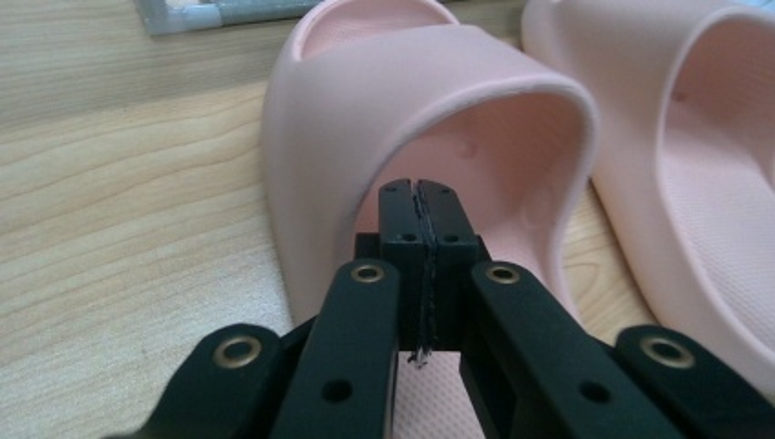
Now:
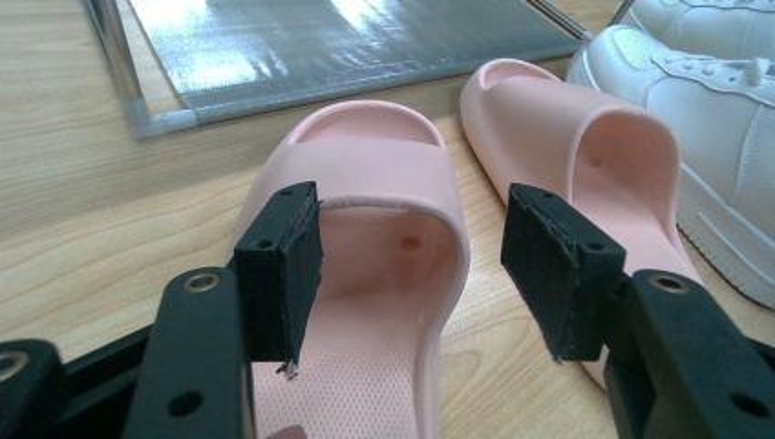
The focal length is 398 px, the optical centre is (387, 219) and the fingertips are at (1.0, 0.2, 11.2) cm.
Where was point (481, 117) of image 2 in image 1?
[551, 40]
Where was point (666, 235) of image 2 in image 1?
[767, 179]
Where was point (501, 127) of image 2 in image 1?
[578, 51]
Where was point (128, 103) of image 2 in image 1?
out of view
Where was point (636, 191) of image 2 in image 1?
[732, 130]
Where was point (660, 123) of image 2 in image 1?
out of view
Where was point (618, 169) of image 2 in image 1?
[709, 103]
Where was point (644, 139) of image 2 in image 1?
[756, 58]
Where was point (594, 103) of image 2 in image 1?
[708, 5]
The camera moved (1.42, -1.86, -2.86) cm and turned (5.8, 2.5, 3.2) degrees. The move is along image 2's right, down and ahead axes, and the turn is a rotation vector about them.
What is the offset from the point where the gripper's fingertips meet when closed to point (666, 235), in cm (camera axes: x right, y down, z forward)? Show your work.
Same point in image 1: (767, 179)
Lens distortion: small
Without the rotation = (767, 179) rotated by (-5.8, -2.5, -3.2) degrees = (731, 200)
Shift in x = 731 − 666 = 65 px
Pixels from centre = 731 − 387 = 344 px
Depth = (focal length × move right − pixels from centre × move ahead) / shift = (398 × 1.42 − 344 × (-2.86)) / 65 = (565.16 − (-983.84)) / 65 = 1549 / 65 = 23.8 cm
Right of the camera ≈ 16.9 cm
Down from the camera ≈ 0.9 cm
Offset = (right, down, depth) − fingertips = (16.9, 0.9, 23.8) − (1.0, 0.2, 11.2) = (15.9, 0.7, 12.6) cm
Would the fingertips close on that exact spot? no
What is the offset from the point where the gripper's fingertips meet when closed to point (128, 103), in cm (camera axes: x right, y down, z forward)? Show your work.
Same point in image 1: out of view, so can't triangulate
Depth ≈ 20.7 cm
Right of the camera = (x − centre x) × depth / focal length = (128 − 387) × 20.7 / 398 = -13.5 cm
Down from the camera = (y − centre y) × depth / focal length = (103 − 219) × 20.7 / 398 = -6.0 cm
Offset = (right, down, depth) − fingertips = (-13.5, -6.0, 20.7) − (1.0, 0.2, 11.2) = (-14.5, -6.2, 9.5) cm
Would the fingertips close on that exact spot? no
